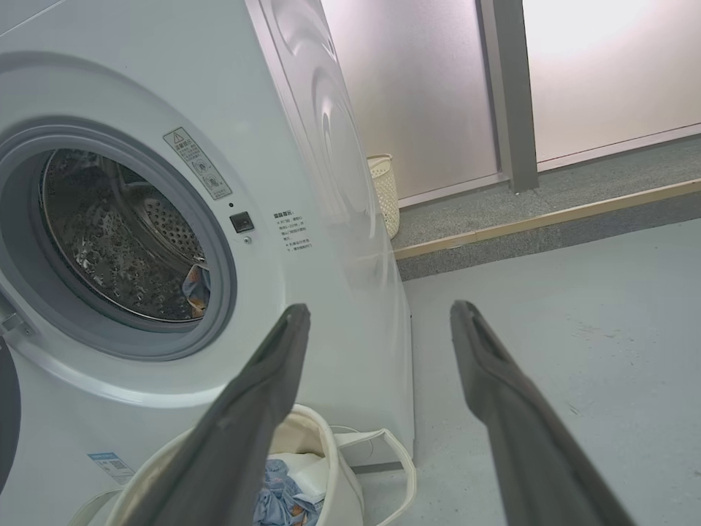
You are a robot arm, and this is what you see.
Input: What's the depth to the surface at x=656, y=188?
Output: 0.927 meters
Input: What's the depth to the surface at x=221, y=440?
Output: 0.070 meters
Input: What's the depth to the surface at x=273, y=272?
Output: 0.461 meters
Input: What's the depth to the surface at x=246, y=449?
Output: 0.072 meters
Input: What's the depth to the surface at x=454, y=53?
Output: 1.196 meters
